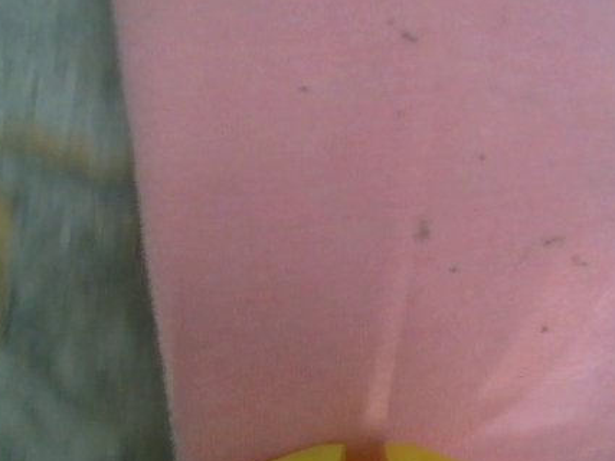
**Question:** Need depth of the spot at pixel 28,270 from the camera. A rough figure will do.
**Answer:** 9 cm

**Question:** Estimate the camera's range to the spot at pixel 402,13. A rough figure will do.
**Answer:** 10 cm

**Question:** From the camera, how far is the spot at pixel 363,124? A rough figure will do.
**Answer:** 10 cm

**Question:** I'd like the distance from the camera to the spot at pixel 242,450. A rough figure will do.
**Answer:** 9 cm

**Question:** Tell me how far into the scene the spot at pixel 422,444 sits, measured from the camera. A rough figure will do.
**Answer:** 9 cm

**Question:** Estimate depth: the spot at pixel 236,65. A rough figure will do.
**Answer:** 9 cm

**Question:** Quick one: depth of the spot at pixel 277,20? A rough figure will do.
**Answer:** 10 cm

